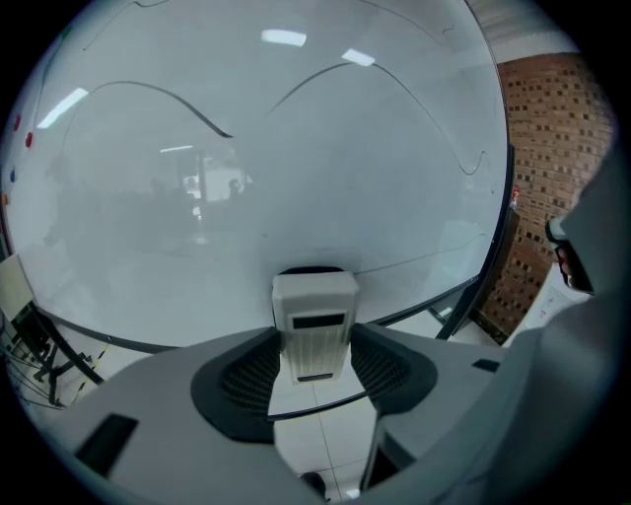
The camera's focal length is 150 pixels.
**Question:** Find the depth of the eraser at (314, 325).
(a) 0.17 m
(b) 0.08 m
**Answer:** b

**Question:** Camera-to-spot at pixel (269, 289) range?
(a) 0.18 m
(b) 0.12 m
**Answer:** b

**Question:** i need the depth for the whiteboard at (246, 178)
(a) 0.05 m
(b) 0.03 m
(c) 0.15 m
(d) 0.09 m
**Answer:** d

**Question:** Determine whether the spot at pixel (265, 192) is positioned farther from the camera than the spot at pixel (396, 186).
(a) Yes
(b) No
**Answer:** b

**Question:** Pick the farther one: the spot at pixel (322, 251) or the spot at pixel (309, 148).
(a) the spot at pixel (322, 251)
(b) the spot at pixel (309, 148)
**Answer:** a

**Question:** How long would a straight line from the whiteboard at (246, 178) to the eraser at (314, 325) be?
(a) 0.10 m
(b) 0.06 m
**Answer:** a

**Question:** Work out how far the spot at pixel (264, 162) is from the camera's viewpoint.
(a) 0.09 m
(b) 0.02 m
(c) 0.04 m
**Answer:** a

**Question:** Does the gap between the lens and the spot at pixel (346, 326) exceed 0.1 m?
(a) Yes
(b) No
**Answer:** b

